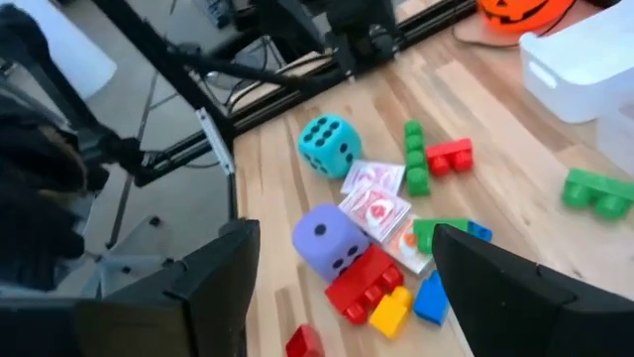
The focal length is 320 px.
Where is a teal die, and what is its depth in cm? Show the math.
Location: (329, 147)
Endpoints: (308, 125), (351, 163)
Span in pixels = √((351 − 308)² + (163 − 125)²) = 57 px
Real span ≈ 9.7 cm
Distance = focal length × real span / span in pixels = 320 × 9.7 / 57 = 54.5 cm
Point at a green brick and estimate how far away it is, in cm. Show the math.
Location: (417, 177)
Endpoints: (418, 168), (418, 194)
Span in pixels = 194 − 168 = 26 px
Real span ≈ 3.9 cm
Distance = focal length × real span / span in pixels = 320 × 3.9 / 26 = 48.0 cm
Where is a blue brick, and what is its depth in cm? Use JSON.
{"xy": [432, 302], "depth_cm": 36.4}
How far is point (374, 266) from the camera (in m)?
0.420
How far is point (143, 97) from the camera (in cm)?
326.6
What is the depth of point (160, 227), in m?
1.971
